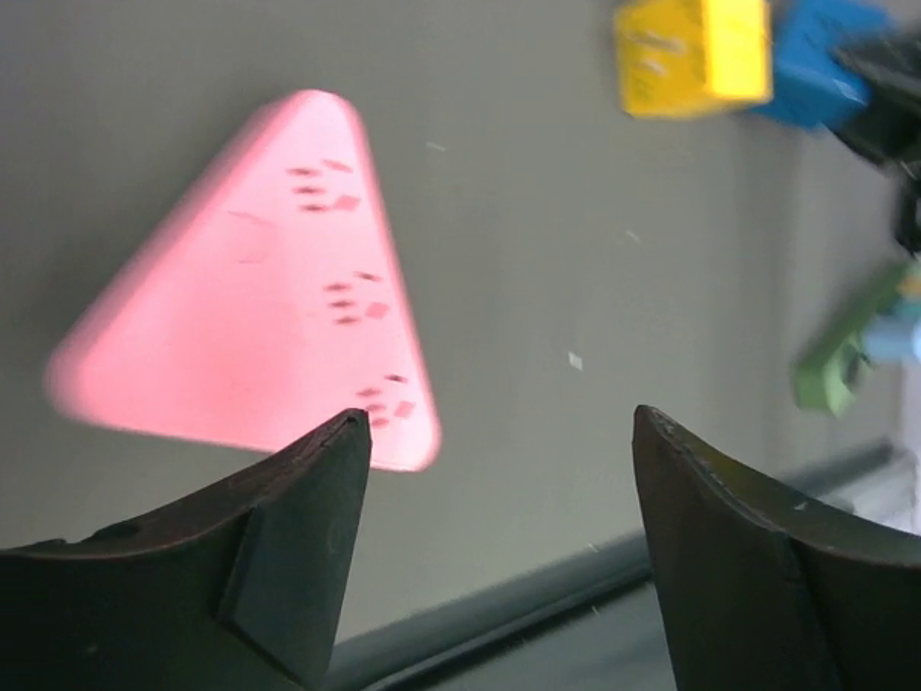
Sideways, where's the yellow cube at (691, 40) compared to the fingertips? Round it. Right by 10 cm
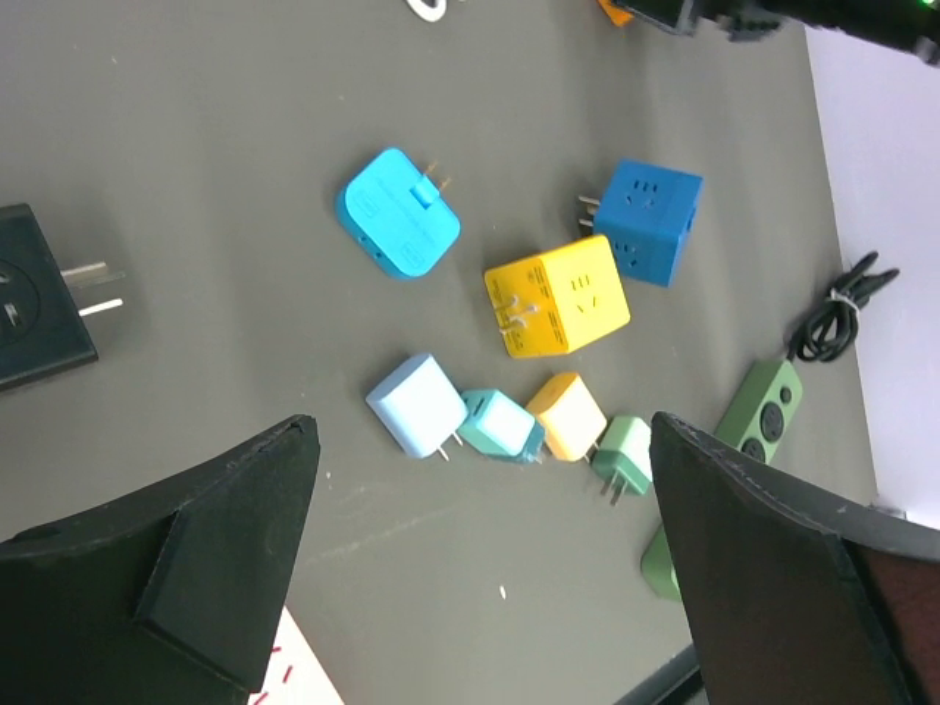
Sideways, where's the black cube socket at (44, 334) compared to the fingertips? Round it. Left by 15 cm
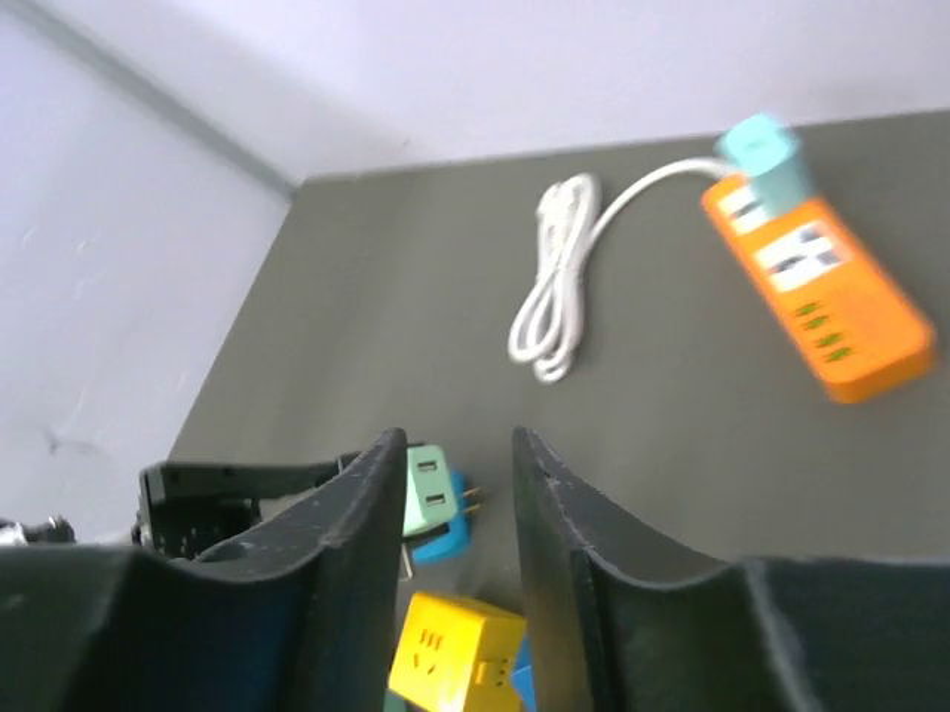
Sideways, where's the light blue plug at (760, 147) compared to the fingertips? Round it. Right by 16 cm
